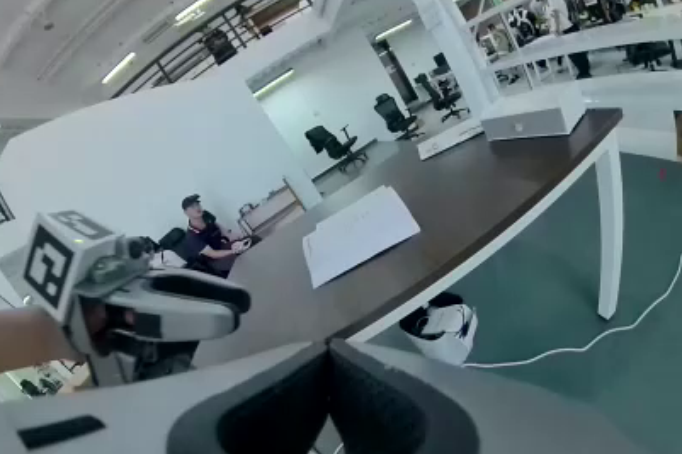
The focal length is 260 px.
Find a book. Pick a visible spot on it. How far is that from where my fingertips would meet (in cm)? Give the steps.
Where the fingertips would meet: pixel (313, 337), depth: about 10.7 cm
Book: pixel (361, 235), depth: about 57.0 cm
Ahead = object depth - fingertip depth = 57.0 - 10.7 = 46.3 cm
Right of the fingertips: about 7.9 cm
Down from the fingertips: about -1.2 cm
Total distance = sqrt(ahead^2 + right^2 + down^2) = sqrt(46.3^2 + 7.9^2 + (-1.2)^2) = 47.0 cm
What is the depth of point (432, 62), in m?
5.314
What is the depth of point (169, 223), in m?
2.740
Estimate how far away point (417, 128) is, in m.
5.181
